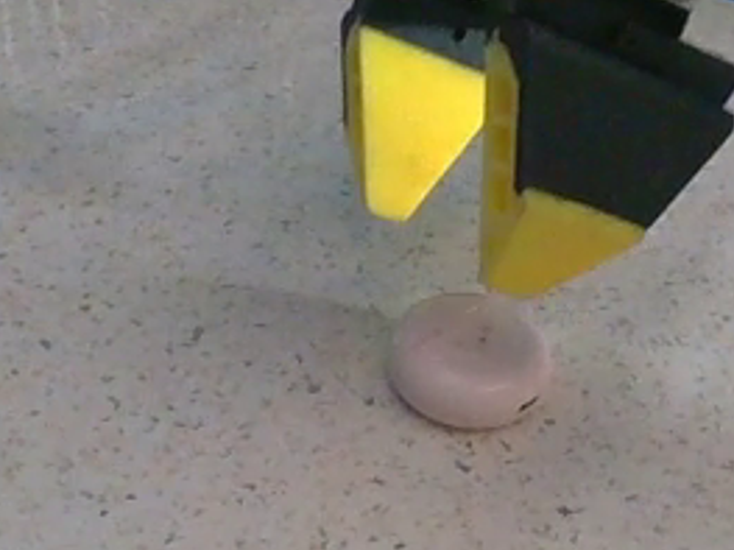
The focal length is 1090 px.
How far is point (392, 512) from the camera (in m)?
0.299
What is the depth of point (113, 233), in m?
0.386
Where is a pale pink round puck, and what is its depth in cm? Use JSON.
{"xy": [470, 361], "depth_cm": 32.0}
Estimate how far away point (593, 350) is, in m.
0.359
